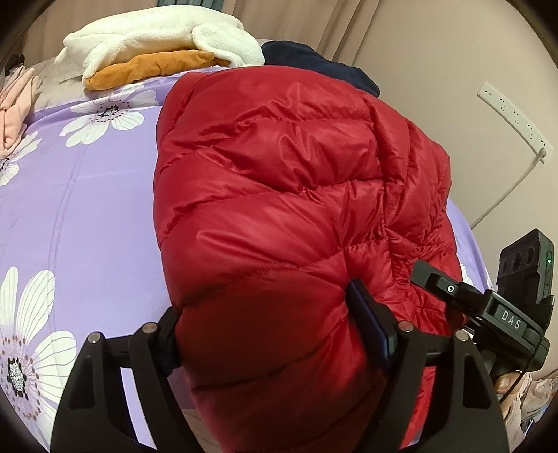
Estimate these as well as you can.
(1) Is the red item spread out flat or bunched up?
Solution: It is bunched up into a bulky heap.
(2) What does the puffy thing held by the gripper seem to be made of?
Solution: It seems to be made of a shiny, padded synthetic fabric, such as nylon.
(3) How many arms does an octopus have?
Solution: An octopus has eight arms.
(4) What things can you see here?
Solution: There is a bulky red quilted item on a floral bedspread, black gripper jaws, a stack of folded fabric or bedding at the back, and a white strip on the wall.
(5) the depth at pixel (216, 51)? (Unit: cm) Answer in JSON.
Solution: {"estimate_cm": 33.2}
(6) Please report the distance between the lens and pixel (258, 269). (Unit: cm) Answer in JSON.
Solution: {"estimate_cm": 7.4}
(7) How far back from the lens is the bunched red puffer jacket at (296, 194)? (Unit: cm) Answer in JSON.
Solution: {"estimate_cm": 9.0}
(8) Depth of pixel (367, 314) from the viewer? (Unit: cm) Answer in JSON.
Solution: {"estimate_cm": 8.0}
